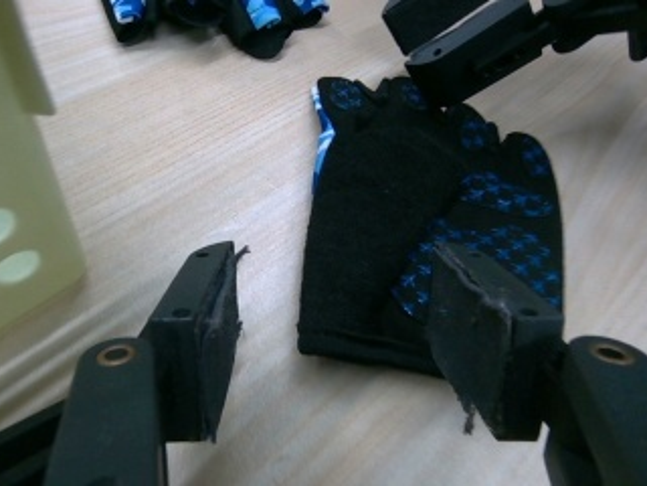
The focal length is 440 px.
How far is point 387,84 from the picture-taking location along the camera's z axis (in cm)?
17.3

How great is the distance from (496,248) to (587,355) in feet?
0.248

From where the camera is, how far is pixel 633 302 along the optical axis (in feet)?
0.494

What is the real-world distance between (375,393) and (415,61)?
11.0cm

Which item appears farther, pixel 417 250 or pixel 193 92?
pixel 193 92

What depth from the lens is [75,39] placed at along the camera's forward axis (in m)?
0.162

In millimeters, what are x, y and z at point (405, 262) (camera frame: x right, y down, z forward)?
(23, 5, 126)

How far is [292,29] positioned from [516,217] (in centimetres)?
12.1

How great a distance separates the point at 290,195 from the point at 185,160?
0.036 m

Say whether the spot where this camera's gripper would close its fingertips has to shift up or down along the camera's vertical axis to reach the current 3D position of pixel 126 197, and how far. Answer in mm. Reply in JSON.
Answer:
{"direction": "up", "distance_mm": 21}

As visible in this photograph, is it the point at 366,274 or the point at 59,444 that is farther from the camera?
the point at 366,274

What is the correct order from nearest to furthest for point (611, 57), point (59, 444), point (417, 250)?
1. point (59, 444)
2. point (417, 250)
3. point (611, 57)

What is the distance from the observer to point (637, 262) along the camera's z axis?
161 mm

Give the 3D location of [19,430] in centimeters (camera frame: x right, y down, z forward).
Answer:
(-4.2, 2.6, 5.7)

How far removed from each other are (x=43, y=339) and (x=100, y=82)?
0.096 metres

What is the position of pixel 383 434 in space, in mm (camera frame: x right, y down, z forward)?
(15, 47, 110)

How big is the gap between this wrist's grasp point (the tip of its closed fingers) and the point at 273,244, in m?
0.027

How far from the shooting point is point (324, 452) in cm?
10.4

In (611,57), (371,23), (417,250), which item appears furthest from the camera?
(611,57)

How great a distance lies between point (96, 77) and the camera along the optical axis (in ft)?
0.503

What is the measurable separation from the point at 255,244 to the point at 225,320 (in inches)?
1.92

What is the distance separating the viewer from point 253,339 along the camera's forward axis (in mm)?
115

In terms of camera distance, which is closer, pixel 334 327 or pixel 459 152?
pixel 334 327

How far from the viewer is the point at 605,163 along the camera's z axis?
188mm

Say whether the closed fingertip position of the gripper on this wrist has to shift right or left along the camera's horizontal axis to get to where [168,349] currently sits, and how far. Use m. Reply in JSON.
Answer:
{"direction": "left", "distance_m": 0.028}

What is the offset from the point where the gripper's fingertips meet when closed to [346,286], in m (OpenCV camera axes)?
(0.003, 0.004, 0.002)

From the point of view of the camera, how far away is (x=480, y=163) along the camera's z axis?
6.27 inches
